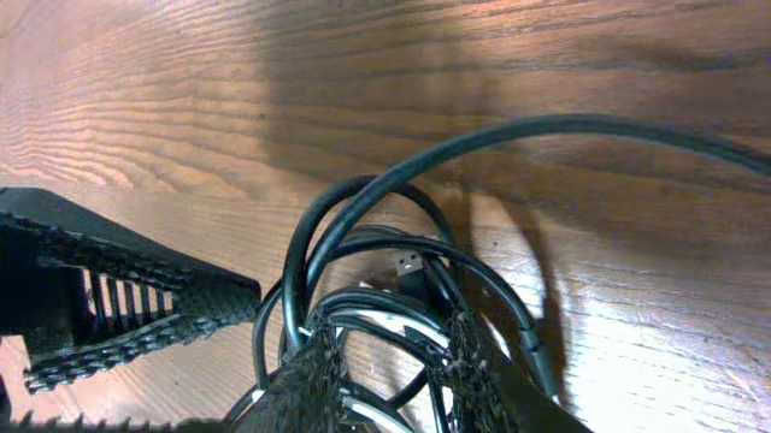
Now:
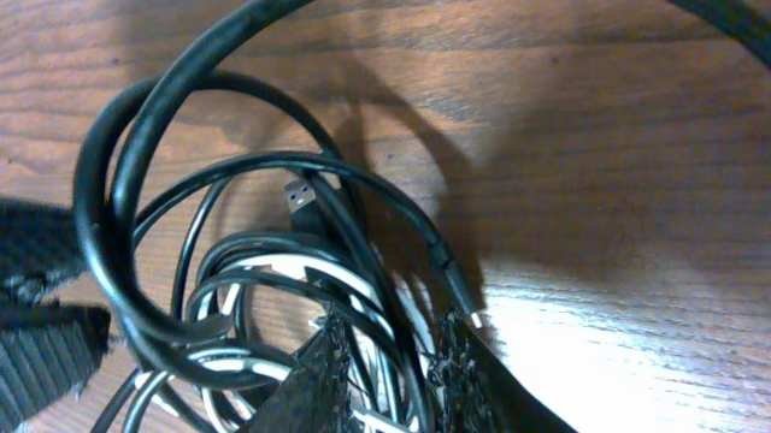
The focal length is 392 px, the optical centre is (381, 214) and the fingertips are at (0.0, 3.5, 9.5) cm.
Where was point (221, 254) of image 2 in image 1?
[335, 301]
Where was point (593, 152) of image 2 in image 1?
[692, 278]
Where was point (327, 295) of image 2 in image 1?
[421, 351]
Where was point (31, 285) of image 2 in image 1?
[210, 325]
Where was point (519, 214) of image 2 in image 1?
[611, 318]
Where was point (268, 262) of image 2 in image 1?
[374, 316]
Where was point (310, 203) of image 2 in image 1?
[417, 271]
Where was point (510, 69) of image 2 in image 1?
[619, 191]
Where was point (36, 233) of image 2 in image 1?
[228, 296]
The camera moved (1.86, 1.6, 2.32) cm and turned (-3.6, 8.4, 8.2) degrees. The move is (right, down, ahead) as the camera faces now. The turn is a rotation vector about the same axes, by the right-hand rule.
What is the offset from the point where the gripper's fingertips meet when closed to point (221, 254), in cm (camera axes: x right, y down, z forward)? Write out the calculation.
In image 1: (335, 301)
Lens distortion: small
Without the rotation = (335, 301) rotated by (3.6, -8.4, -8.2) degrees = (288, 287)
Parallax in x = 288 - 221 = 67 px
Pixels from centre = 288 - 381 = -93 px
Depth = (focal length * move right - pixels from centre * move ahead) / parallax = (392 * 1.86 - (-93) * 2.32) / 67 = (729.12 - (-215.76)) / 67 = 944.88 / 67 = 14.1 cm
Right of the camera = (x - centre x) * depth / focal length = (221 - 381) * 14.1 / 392 = -5.8 cm
Down from the camera = (y - centre y) * depth / focal length = (254 - 214) * 14.1 / 392 = 1.4 cm
From the fingertips = (right, down, depth) - fingertips = (-5.8, 1.4, 14.1) - (0.0, 3.5, 9.5) = (-5.8, -2.1, 4.6) cm
Is that point where the fingertips would close? no
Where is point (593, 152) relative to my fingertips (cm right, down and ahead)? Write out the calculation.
In image 1: (692, 278)
Lens distortion: small
Without the rotation = (692, 278) rotated by (3.6, -8.4, -8.2) degrees = (610, 212)
Parallax in y = 212 - 152 = 60 px
Pixels from centre = 212 - 214 = -2 px
Depth = (focal length * move down - pixels from centre * move ahead) / parallax = (392 * 1.6 - (-2) * 2.32) / 60 = (627.2 - (-4.64)) / 60 = 631.84 / 60 = 10.5 cm
Right of the camera = (x - centre x) * depth / focal length = (593 - 381) * 10.5 / 392 = 5.7 cm
Down from the camera = (y - centre y) * depth / focal length = (152 - 214) * 10.5 / 392 = -1.7 cm
From the fingertips = (right, down, depth) - fingertips = (5.7, -1.7, 10.5) - (0.0, 3.5, 9.5) = (5.7, -5.2, 1.0) cm
Is that point where the fingertips would close? no
